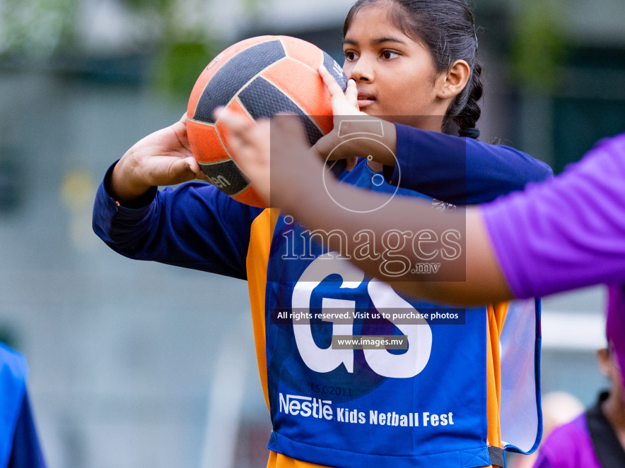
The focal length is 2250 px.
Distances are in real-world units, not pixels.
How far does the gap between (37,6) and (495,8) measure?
562 cm

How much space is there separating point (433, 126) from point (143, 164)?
761mm

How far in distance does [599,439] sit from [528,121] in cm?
1706

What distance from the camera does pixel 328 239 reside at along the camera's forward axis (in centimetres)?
349

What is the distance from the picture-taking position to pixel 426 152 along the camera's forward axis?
443 centimetres

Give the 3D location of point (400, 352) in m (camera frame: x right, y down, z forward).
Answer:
(0.21, 0.28, 5.25)

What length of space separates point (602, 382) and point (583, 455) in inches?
382

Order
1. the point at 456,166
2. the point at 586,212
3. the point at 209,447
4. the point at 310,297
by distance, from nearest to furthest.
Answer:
the point at 586,212 → the point at 456,166 → the point at 310,297 → the point at 209,447

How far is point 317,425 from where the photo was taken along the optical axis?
5209mm

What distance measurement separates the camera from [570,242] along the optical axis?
322 cm

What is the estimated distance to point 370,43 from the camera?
5.51 meters

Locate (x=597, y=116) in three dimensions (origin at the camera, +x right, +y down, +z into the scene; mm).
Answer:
(3148, -1298, 24820)

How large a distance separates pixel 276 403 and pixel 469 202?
2.82 ft

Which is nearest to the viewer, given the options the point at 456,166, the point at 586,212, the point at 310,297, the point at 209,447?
the point at 586,212

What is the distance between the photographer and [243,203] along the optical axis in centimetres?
567

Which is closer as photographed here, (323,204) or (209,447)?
(323,204)

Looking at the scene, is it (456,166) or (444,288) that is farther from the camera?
(456,166)

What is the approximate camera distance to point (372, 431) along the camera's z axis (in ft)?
16.8

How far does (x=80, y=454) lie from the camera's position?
2183 centimetres

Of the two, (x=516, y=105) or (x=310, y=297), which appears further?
(x=516, y=105)

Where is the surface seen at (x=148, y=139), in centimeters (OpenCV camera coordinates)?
(-40, -23, 551)

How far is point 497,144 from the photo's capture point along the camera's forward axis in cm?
526

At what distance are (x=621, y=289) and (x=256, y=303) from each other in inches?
83.7
